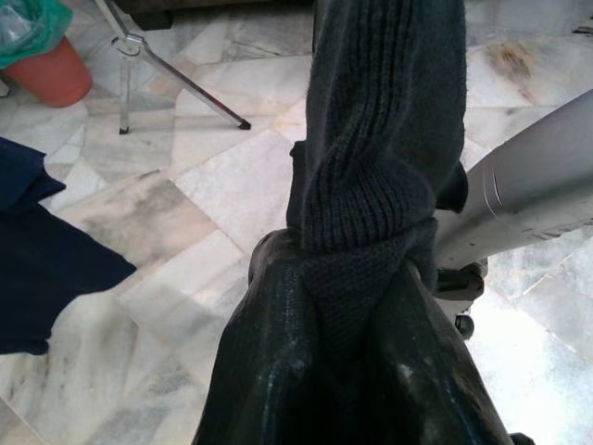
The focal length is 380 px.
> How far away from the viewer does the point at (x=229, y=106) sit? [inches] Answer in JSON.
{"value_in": 46.1}
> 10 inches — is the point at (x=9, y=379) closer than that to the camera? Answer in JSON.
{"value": false}
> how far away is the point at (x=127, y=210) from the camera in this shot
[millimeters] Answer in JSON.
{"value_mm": 1050}
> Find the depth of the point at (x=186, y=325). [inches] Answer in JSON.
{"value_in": 35.0}
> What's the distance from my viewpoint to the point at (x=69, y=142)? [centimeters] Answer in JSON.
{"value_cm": 119.7}
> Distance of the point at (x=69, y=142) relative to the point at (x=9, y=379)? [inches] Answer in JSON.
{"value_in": 27.8}
